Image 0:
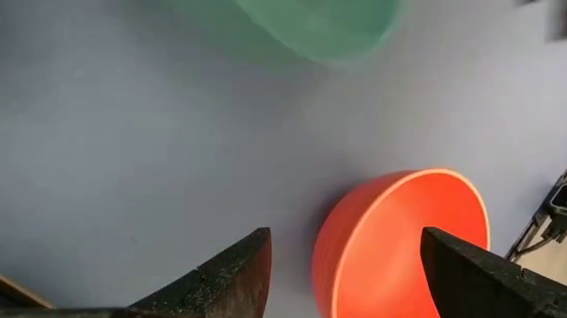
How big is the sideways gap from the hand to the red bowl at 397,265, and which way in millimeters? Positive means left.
-64
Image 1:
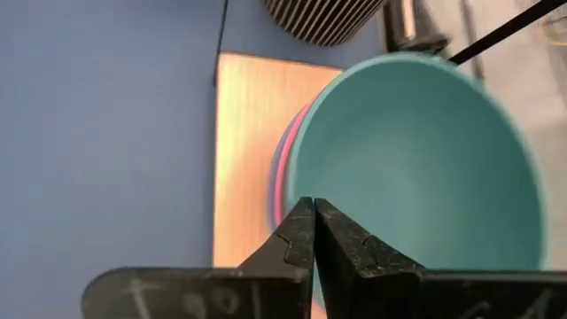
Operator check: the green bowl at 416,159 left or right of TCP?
right
